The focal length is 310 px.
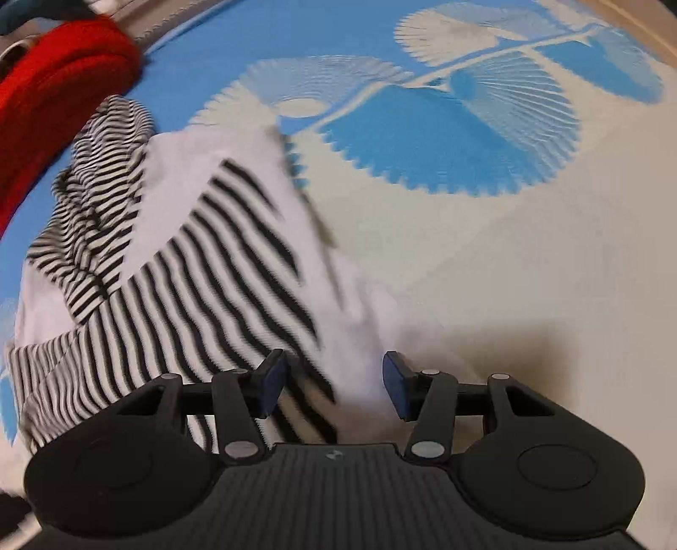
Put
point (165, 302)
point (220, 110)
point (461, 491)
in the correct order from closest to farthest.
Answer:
1. point (461, 491)
2. point (165, 302)
3. point (220, 110)

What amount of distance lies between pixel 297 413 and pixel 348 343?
47mm

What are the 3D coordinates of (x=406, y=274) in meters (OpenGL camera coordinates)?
(0.040, 0.006, -0.182)

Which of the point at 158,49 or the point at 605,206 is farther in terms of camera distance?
the point at 158,49

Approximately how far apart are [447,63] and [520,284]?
0.24 m

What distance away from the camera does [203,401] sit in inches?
3.33

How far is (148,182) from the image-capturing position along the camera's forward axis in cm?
26.3

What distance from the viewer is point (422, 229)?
0.624 feet

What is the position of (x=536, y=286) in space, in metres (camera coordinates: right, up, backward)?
(0.116, -0.001, -0.160)

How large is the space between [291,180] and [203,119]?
189 millimetres

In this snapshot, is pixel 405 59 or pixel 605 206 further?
pixel 405 59

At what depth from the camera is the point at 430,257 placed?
0.18 meters

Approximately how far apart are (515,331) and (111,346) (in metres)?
0.29

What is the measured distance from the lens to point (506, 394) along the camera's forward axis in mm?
76

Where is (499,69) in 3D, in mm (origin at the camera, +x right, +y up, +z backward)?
(162, 215, -234)

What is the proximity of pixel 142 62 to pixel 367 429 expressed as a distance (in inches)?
29.83

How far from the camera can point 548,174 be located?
7.19 inches

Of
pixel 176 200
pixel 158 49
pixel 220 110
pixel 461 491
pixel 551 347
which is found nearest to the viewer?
pixel 461 491

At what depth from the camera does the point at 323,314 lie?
0.17m

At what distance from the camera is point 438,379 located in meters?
0.09

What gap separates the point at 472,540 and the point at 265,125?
30.8cm

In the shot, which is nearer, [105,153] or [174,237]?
[174,237]

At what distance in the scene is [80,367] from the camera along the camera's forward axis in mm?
205
